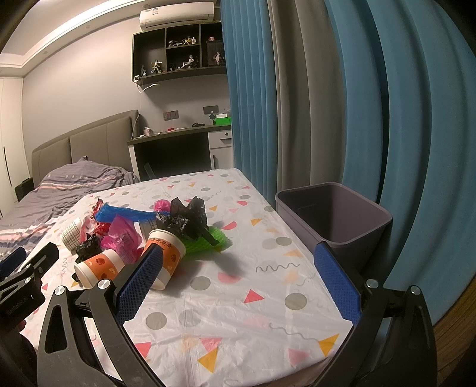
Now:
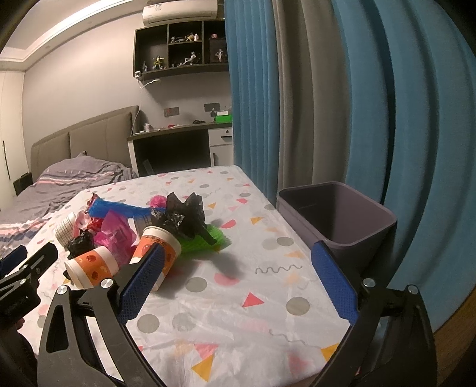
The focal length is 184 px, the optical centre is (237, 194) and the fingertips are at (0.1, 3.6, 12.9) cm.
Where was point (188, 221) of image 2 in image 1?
[191, 223]
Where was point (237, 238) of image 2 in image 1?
[238, 239]
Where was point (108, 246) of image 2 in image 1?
[116, 249]
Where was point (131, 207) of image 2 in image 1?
[136, 211]
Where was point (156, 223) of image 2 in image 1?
[162, 226]
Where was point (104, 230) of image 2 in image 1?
[111, 234]
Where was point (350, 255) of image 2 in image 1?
[347, 254]
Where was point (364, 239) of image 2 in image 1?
[360, 237]
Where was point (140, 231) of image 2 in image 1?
[146, 234]
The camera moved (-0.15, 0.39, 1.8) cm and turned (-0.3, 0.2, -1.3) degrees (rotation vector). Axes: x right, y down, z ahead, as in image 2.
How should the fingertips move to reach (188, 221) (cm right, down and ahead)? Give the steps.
In image 1: (191, 223)
Lens distortion: small
Without the rotation = (191, 223) rotated by (0.3, -0.2, 1.3) degrees = (190, 221)
Shift in x = 190 - 188 = 2 px, too small to triangulate
Estimated depth: about 26.4 cm
Right of the camera: about -7.3 cm
Down from the camera: about 4.0 cm
Offset = (right, down, depth) - fingertips = (-7.3, 4.0, 26.4) - (0.1, 3.6, 12.9) = (-7.4, 0.4, 13.5) cm
Would closing now pinch that exact spot? no
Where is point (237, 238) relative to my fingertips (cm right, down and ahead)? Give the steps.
In image 1: (238, 239)
Lens distortion: small
Without the rotation = (238, 239) rotated by (0.3, -0.2, 1.3) degrees = (236, 238)
Shift in x = 236 - 237 = -1 px, too small to triangulate
Estimated depth: about 34.5 cm
Right of the camera: about 0.1 cm
Down from the camera: about 8.5 cm
Offset = (right, down, depth) - fingertips = (0.1, 8.5, 34.5) - (0.1, 3.6, 12.9) = (0.0, 4.9, 21.6) cm
Would closing now pinch that exact spot? no
